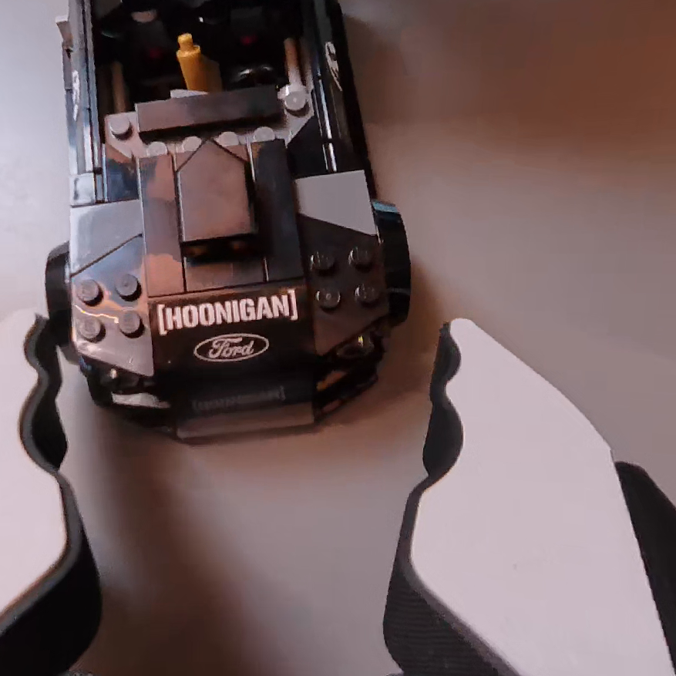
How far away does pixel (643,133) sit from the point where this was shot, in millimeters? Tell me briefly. Pixel (643,133) has a depth from the camera of 177mm.
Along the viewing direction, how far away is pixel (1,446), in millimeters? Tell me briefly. In this image, the depth of pixel (1,446) is roughly 81mm.
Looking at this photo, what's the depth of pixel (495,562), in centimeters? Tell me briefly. Along the camera's viewing axis, pixel (495,562) is 7.5cm out.
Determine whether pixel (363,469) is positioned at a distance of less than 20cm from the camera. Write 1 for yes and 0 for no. 1
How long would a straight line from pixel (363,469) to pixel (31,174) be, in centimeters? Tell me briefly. Pixel (363,469) and pixel (31,174) sit about 11.7cm from each other.
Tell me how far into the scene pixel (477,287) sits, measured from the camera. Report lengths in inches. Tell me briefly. The depth of pixel (477,287) is 6.4in.
